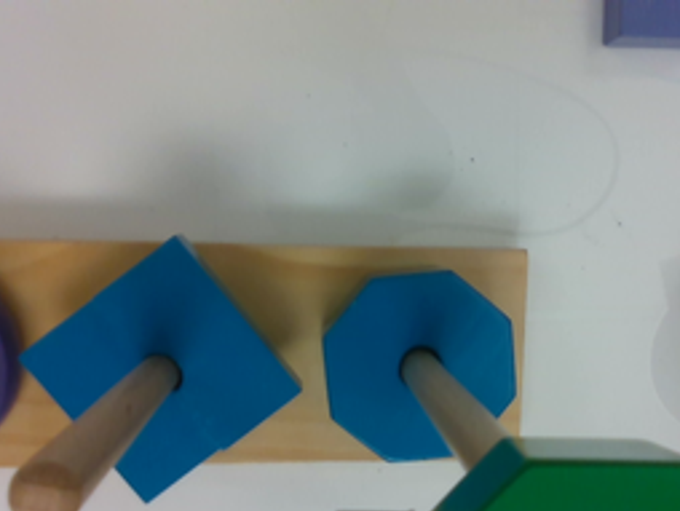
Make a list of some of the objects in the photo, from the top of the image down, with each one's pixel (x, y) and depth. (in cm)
1. blue block: [170, 303]; 27.8 cm
2. blue octagonal block: [437, 311]; 29.7 cm

